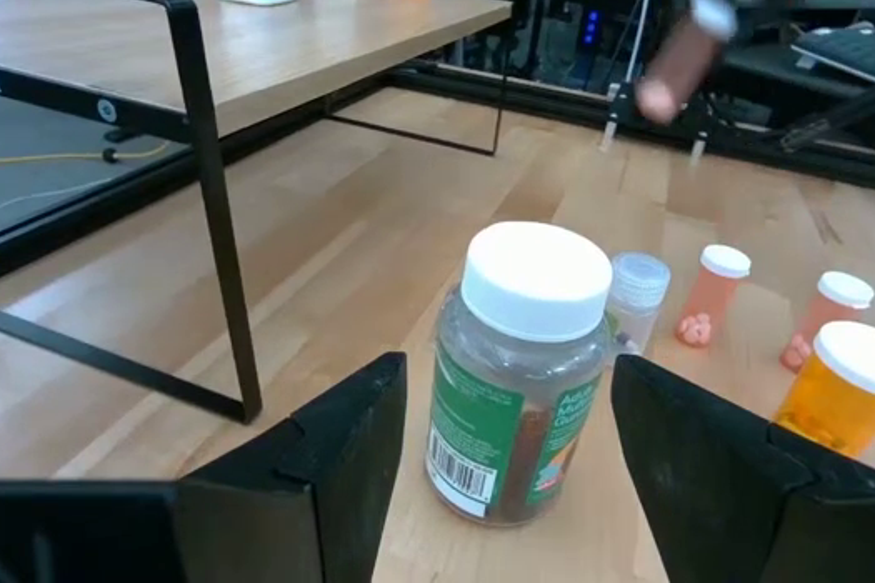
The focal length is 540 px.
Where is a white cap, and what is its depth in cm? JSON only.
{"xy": [537, 269], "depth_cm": 17.8}
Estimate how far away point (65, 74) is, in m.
0.188
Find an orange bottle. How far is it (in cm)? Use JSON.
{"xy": [722, 260], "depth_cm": 30.7}
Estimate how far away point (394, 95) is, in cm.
66.4
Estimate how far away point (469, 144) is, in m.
0.562
